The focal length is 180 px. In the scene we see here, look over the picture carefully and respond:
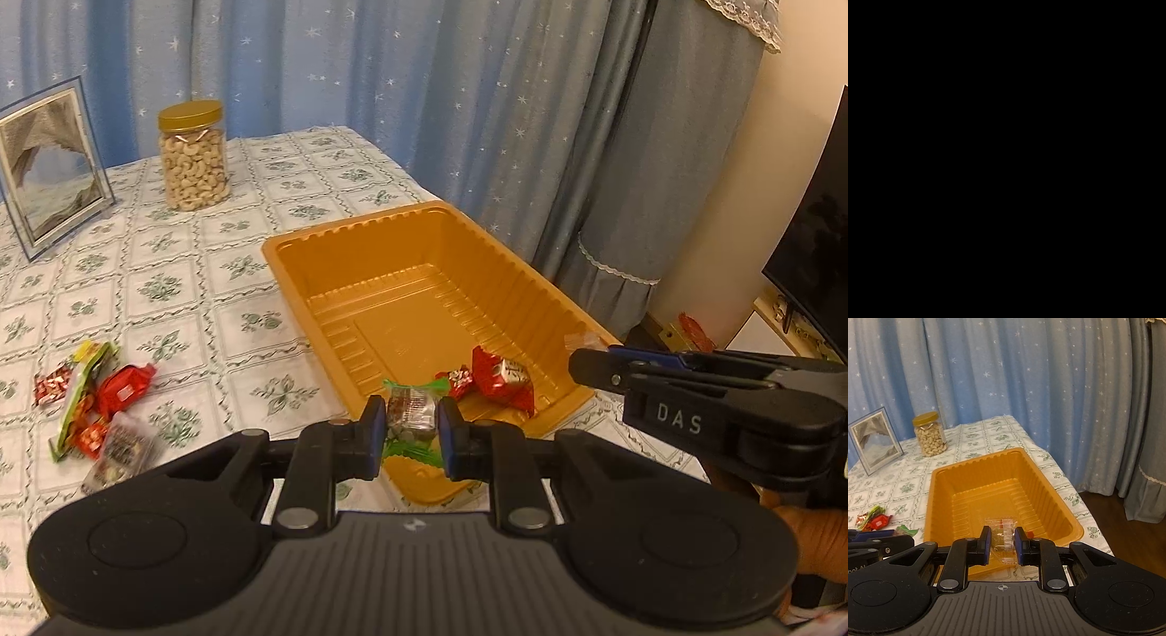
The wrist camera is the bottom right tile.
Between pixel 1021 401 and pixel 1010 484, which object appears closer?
pixel 1010 484

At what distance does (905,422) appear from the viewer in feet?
2.650

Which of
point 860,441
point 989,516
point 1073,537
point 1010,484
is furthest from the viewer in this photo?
point 860,441

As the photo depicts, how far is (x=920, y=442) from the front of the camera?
569 mm

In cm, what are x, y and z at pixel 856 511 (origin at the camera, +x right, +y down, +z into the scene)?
(-44.2, 9.5, 39.6)

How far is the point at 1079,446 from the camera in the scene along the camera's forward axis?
3.673 feet

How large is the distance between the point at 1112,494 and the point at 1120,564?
152.0cm

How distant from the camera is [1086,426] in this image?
105.2 cm

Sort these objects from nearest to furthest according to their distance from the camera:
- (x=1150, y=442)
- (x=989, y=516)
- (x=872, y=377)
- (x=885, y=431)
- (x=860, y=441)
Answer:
1. (x=989, y=516)
2. (x=860, y=441)
3. (x=885, y=431)
4. (x=872, y=377)
5. (x=1150, y=442)

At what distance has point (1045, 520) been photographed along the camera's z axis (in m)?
0.294

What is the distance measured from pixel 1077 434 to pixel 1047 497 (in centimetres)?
86.3

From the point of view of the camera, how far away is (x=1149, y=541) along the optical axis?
3.033 ft

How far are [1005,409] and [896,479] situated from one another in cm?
58.4

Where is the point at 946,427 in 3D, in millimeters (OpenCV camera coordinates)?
(-291, -242, 829)

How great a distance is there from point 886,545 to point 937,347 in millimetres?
829

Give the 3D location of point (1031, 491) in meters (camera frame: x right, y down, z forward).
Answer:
(0.047, 0.028, 0.348)

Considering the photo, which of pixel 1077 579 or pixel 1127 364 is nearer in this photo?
pixel 1077 579

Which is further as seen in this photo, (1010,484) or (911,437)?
(911,437)

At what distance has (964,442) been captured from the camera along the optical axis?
24.92 inches

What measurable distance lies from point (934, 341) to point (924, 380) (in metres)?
0.192

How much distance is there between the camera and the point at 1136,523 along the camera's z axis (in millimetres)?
1069

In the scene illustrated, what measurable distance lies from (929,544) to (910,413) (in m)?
0.918

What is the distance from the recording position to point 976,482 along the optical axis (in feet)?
1.344
